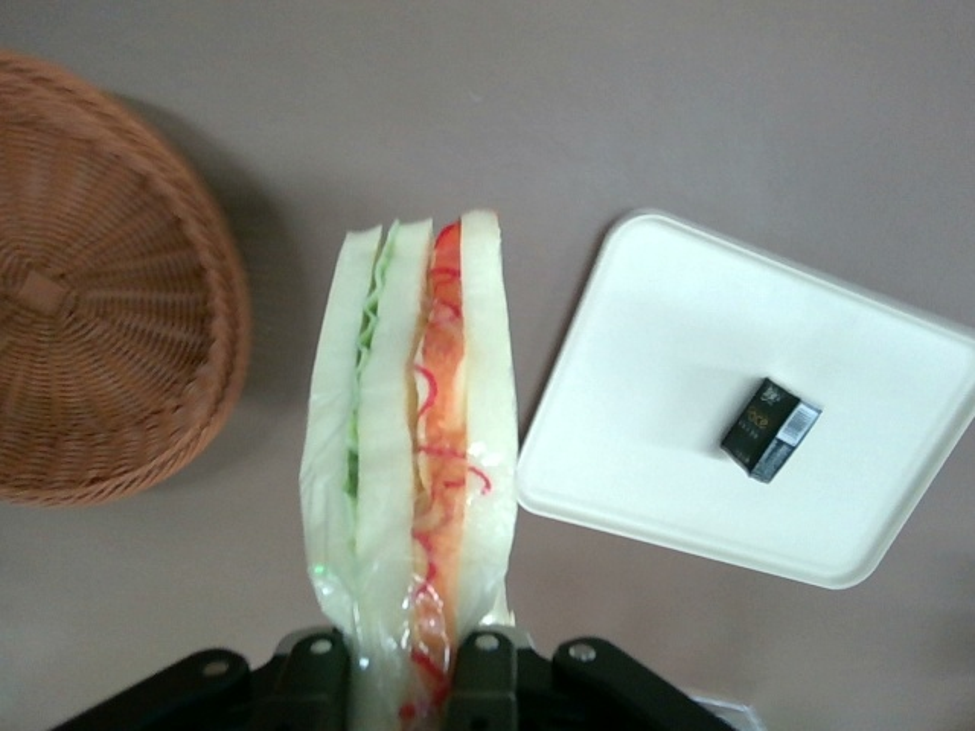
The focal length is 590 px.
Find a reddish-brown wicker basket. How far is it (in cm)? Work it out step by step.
Pixel: (107, 290)
Edge pixels: (125, 108), (125, 494)
Size in the image = 494 - 108 = 386 px
Physical size ≈ 25.7 cm
Distance from the camera = focal length * physical size / size in the image = 590 * 25.7 / 386 = 39.3 cm
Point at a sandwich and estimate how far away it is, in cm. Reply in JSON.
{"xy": [416, 456], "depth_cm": 12.9}
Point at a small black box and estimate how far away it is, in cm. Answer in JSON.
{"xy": [771, 427], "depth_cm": 46.9}
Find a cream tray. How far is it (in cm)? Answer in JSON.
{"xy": [671, 456], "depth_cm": 51.7}
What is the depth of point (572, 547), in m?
0.539
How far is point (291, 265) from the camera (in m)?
0.432
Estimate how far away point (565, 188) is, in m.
0.434
